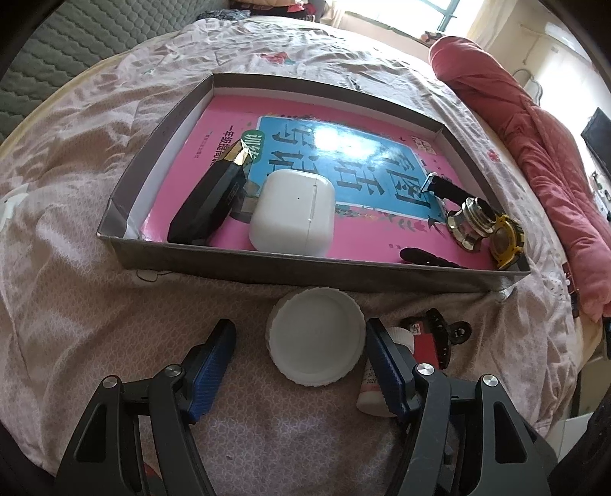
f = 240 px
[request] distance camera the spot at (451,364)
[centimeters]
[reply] Approx. 12.3 cm
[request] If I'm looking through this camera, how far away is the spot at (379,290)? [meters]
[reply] Approx. 0.129 m
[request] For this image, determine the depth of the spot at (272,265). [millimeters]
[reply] Approx. 98 mm
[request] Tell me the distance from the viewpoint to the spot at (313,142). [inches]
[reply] Approx. 7.3 in
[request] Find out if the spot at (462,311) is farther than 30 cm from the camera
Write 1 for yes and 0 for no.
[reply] 0
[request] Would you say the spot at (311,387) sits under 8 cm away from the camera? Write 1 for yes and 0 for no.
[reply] 0
